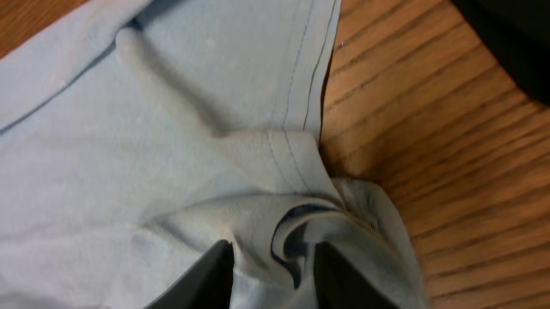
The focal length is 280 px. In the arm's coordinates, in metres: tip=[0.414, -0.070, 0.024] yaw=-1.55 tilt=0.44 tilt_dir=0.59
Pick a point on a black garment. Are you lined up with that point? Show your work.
Black garment: at (509, 21)
Where the gripper would land: (285, 233)
Error right in the image ≈ 0.079 m
Error up in the image ≈ 0.080 m
Image right, in the arm's axes = (cos(yaw), sin(yaw)) = (cos(-1.55), sin(-1.55)) = (0.021, -1.000)
Image up, in the arm's axes = (-sin(yaw), cos(yaw)) = (1.000, 0.021)
Move = error right × image right + error up × image up = 0.079 × (0.021, -1.000) + 0.080 × (1.000, 0.021) = (0.082, -0.077) m
New position = tip + move = (0.414, -0.070) + (0.082, -0.077) = (0.496, -0.147) m
Distance to move = √(0.082² + (-0.077)²) = 0.112 m
Lined up (within 0.02 m)? 0.112 ≥ 0.02, so no
